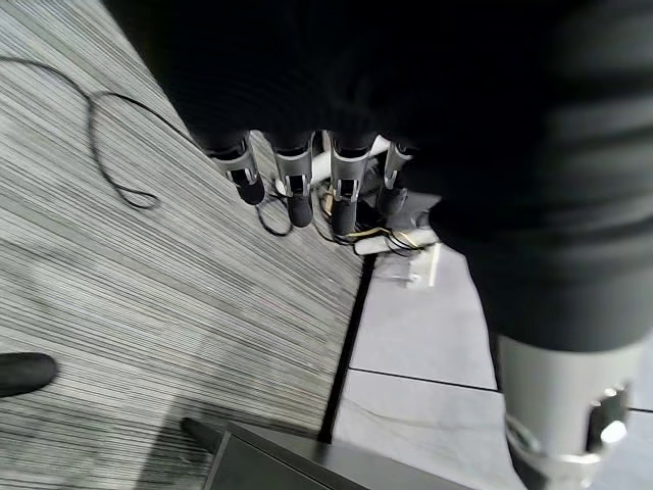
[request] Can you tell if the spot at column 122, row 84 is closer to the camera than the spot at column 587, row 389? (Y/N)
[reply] N.
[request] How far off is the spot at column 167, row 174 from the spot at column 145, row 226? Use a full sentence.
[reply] The spot at column 145, row 226 and the spot at column 167, row 174 sit about 124 mm from each other.
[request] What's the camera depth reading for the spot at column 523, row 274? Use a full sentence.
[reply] The camera sees the spot at column 523, row 274 at a depth of 65 mm.
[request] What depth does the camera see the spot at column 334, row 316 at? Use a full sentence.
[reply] The spot at column 334, row 316 is at a depth of 1033 mm.
